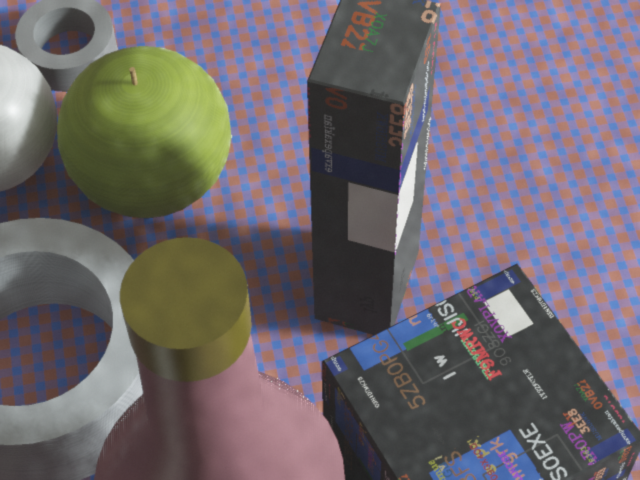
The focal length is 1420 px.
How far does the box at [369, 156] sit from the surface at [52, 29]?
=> 280 mm.
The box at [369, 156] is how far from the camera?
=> 544 mm.
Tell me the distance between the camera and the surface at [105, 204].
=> 668 mm.
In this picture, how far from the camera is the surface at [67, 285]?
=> 660 mm.
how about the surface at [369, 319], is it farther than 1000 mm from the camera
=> No.
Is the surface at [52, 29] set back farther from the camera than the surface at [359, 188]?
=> Yes.
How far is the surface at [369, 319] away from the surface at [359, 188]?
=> 106 mm.
